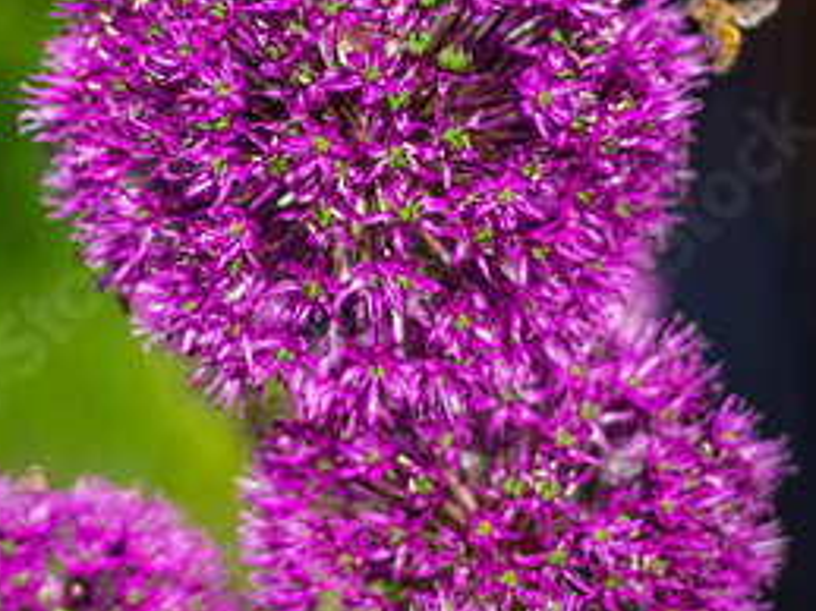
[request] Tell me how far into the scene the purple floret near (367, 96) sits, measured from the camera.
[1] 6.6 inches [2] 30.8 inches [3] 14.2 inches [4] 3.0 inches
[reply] [3]
